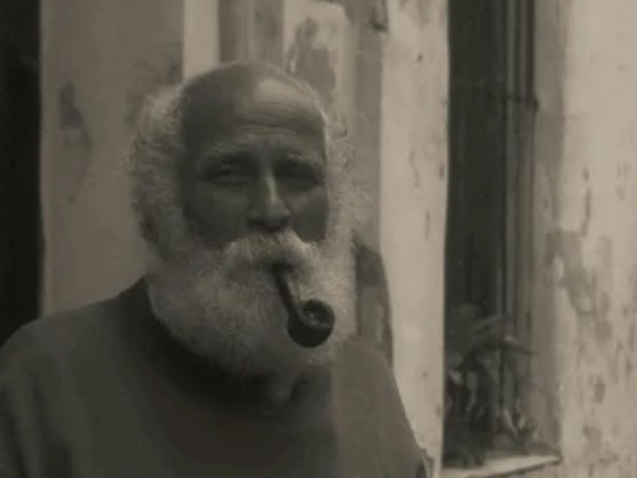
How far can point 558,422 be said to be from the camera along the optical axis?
590 centimetres

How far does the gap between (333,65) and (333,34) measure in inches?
2.9

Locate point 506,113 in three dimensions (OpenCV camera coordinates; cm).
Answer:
(59, -39, 592)

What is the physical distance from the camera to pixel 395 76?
15.8ft

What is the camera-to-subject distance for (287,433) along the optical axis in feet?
6.78

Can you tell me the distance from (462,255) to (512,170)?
15.1 inches

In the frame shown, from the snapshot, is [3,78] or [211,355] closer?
[211,355]

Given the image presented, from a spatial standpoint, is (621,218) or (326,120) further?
(621,218)

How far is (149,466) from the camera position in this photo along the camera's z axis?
198cm

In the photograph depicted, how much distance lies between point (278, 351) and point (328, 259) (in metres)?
0.17

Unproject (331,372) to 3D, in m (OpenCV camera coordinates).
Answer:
(0.01, 0.15, 2.17)

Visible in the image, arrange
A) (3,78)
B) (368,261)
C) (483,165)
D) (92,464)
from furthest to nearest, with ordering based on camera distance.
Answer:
1. (483,165)
2. (368,261)
3. (3,78)
4. (92,464)

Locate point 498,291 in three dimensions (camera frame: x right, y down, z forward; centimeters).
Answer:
(57, 16, 595)

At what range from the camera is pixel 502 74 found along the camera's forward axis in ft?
19.3

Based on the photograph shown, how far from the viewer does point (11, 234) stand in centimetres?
391

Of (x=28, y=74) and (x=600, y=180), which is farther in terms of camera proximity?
(x=600, y=180)

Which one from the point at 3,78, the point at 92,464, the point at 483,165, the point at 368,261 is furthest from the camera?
the point at 483,165

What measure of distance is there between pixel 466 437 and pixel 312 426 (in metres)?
3.57

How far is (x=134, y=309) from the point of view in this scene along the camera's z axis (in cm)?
213

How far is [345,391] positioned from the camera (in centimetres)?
219

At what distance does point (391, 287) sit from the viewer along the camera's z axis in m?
4.79

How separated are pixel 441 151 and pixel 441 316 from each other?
445mm

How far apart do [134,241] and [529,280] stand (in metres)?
2.38
